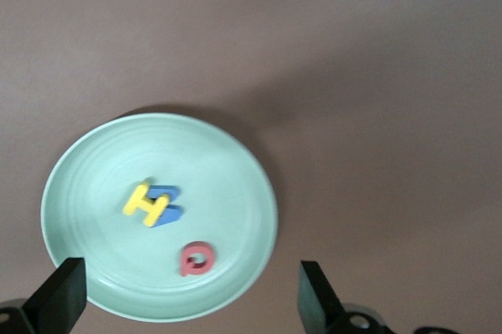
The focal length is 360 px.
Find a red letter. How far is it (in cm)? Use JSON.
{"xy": [197, 260], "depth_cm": 34.2}
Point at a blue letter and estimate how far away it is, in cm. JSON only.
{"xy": [169, 211], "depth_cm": 32.4}
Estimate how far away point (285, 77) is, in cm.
30.6
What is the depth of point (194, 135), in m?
0.30
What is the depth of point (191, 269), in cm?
34.2
